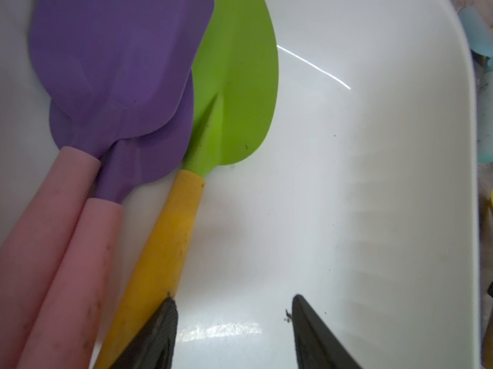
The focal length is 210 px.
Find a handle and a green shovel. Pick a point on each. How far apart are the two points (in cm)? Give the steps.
Handle: at (154, 281), depth ≈ 9.0 cm
Green shovel: at (236, 62), depth ≈ 10.2 cm
Difference across the image ≈ 10.2 cm
Depth difference = 10.2 - 9.0 = 1.2 cm
Distance = √(difference across the image² + depth difference²) = √(10.2² + 1.2²) = 10.3 cm
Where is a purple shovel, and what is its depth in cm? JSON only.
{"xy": [113, 51], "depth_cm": 10.6}
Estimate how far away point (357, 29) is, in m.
0.13
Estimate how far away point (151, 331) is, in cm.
7.3
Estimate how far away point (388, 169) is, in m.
0.15
